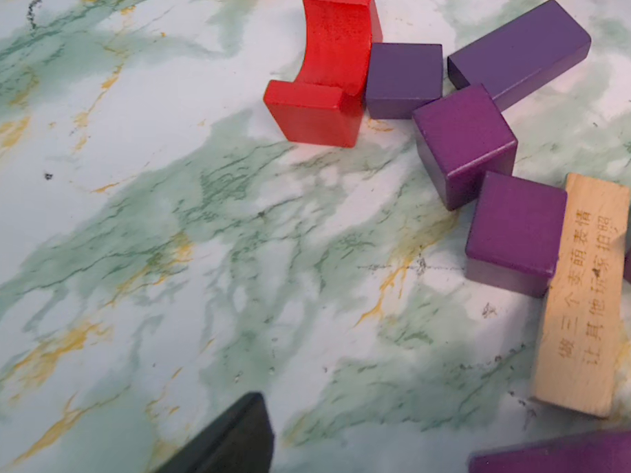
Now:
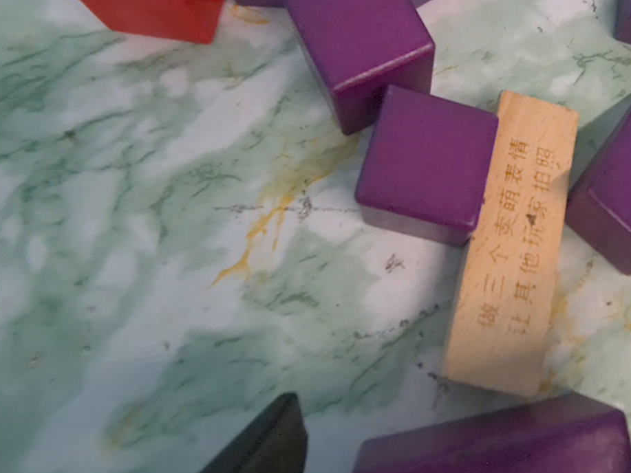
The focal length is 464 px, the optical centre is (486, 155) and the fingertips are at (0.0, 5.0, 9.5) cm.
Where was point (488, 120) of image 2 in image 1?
[560, 195]
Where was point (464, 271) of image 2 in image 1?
[544, 314]
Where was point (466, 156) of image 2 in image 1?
[544, 223]
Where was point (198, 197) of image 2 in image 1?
[346, 259]
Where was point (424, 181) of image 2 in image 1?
[514, 241]
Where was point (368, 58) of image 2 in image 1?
[471, 152]
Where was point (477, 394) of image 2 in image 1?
[560, 417]
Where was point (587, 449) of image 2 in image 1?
out of view
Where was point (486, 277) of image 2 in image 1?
[563, 318]
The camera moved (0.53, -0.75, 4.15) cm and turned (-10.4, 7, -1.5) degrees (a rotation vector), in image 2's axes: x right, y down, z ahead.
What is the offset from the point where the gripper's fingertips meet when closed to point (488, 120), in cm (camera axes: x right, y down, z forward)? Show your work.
Match in image 1: (560, 195)
Lens distortion: small
Without the rotation = (560, 195) rotated by (10.4, -7, 1.5) degrees = (503, 112)
Disparity in x = 503 - 488 = 15 px
Pixels from centre = 503 - 486 = 17 px
Depth = (focal length × move right - pixels from centre × move ahead) / disparity = (464 × 0.53 - 17 × 4.15) / 15 = (245.92 - 70.55) / 15 = 175.37 / 15 = 11.7 cm
Right of the camera = (x - centre x) × depth / focal length = (488 - 486) × 11.7 / 464 = 0.1 cm
Down from the camera = (y - centre y) × depth / focal length = (120 - 155) × 11.7 / 464 = -0.9 cm
Offset = (right, down, depth) - fingertips = (0.1, -0.9, 11.7) - (0.0, 5.0, 9.5) = (0.1, -5.9, 2.2) cm
Would the fingertips close on that exact spot? no
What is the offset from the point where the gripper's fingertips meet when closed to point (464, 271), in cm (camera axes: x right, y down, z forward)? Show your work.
Match in image 1: (544, 314)
Lens distortion: small, but non-square pixels can throw off triangulation
Estimated depth ≈ 12.1 cm
Right of the camera ≈ -0.6 cm
Down from the camera ≈ 2.8 cm
Offset = (right, down, depth) - fingertips = (-0.6, 2.8, 12.1) - (0.0, 5.0, 9.5) = (-0.6, -2.2, 2.6) cm
Would the fingertips close on that exact spot? no
